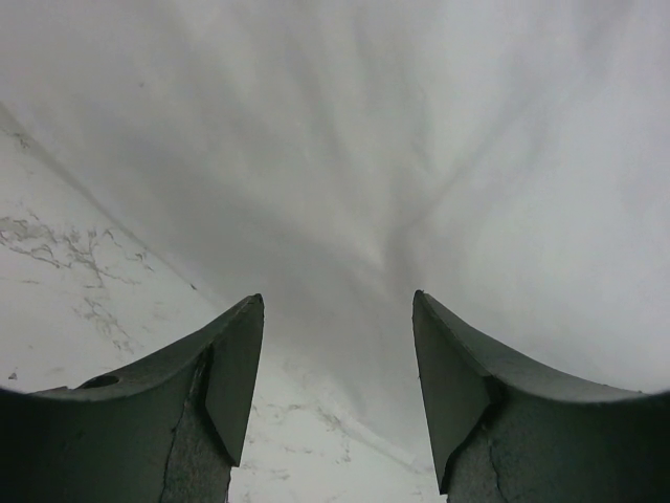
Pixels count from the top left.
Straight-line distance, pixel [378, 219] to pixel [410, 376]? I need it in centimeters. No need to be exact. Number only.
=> 9
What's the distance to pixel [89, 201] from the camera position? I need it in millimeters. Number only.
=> 187
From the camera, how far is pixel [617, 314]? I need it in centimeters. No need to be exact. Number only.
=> 22
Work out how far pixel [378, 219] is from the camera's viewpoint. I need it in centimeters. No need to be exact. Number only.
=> 20
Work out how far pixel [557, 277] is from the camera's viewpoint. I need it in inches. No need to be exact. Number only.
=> 8
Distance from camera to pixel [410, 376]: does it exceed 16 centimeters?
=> yes
